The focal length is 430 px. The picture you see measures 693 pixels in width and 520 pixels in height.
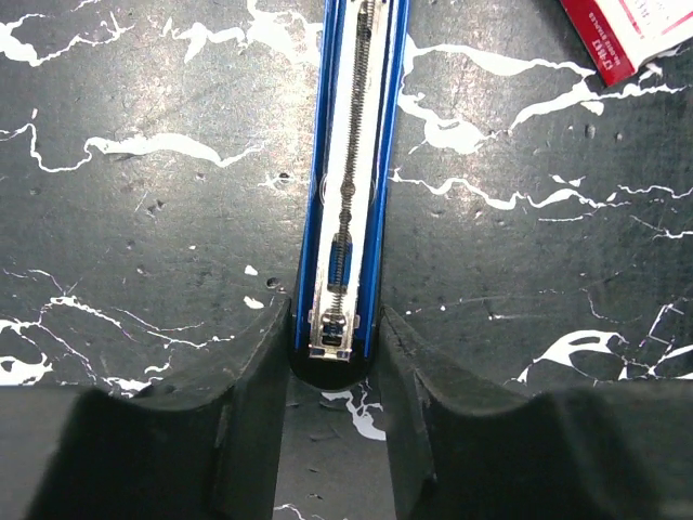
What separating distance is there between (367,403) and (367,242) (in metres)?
0.06

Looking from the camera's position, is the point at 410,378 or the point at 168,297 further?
the point at 168,297

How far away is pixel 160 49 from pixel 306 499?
0.17 metres

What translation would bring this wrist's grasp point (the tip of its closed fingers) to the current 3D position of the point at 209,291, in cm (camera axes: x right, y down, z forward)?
(-4.5, -0.8, 0.4)

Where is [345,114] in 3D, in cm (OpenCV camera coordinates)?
(0.2, -4.4, 12.7)

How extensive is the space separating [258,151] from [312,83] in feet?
0.10

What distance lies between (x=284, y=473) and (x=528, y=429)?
141mm

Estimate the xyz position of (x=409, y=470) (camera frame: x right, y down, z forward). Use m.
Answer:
(0.014, 0.042, 0.085)

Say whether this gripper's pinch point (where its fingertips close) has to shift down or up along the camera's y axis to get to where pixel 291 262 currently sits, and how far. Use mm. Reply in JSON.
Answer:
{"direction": "up", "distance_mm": 19}

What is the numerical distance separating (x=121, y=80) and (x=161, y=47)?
18 millimetres

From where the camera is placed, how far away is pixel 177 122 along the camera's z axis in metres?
0.15

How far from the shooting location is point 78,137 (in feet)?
0.49

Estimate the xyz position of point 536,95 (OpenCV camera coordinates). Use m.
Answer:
(0.068, -0.058, 0.145)

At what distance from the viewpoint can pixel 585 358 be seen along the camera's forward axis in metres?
0.15

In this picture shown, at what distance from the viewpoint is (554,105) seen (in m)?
0.15

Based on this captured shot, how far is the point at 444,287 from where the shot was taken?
152 mm

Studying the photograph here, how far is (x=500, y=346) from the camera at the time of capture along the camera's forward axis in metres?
0.15

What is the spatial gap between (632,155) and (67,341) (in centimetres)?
21.5

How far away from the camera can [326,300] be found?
0.13 meters

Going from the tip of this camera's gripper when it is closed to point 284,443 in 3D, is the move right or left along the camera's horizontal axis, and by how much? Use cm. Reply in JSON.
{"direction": "left", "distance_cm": 1.9}

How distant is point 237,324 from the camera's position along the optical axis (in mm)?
155

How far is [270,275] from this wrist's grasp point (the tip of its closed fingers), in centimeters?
2.7

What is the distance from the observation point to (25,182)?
0.496 ft

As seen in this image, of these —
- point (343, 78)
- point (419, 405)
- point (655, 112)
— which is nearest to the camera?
point (419, 405)

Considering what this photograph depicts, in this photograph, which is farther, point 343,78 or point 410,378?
point 343,78

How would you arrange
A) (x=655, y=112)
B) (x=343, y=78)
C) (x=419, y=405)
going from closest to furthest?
(x=419, y=405), (x=343, y=78), (x=655, y=112)

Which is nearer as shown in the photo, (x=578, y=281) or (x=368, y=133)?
(x=368, y=133)
